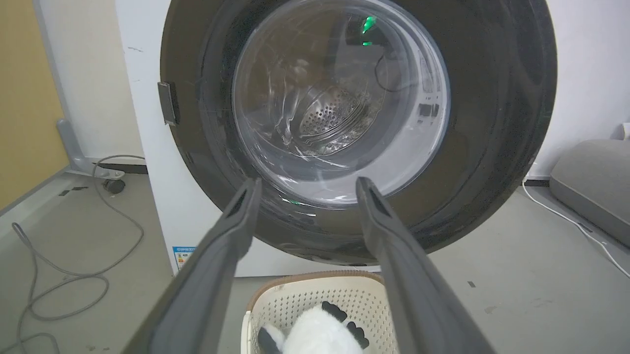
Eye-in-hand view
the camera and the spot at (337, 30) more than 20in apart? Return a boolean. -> false
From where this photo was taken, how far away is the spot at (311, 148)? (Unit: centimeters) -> Estimated at 49.5cm.
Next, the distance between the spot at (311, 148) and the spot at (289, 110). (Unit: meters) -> The distance is about 0.090m.
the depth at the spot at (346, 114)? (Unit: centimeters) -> I'd say 47.6cm.
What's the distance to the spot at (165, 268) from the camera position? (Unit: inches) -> I'd say 25.1in.
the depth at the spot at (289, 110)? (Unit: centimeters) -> About 45.7cm.
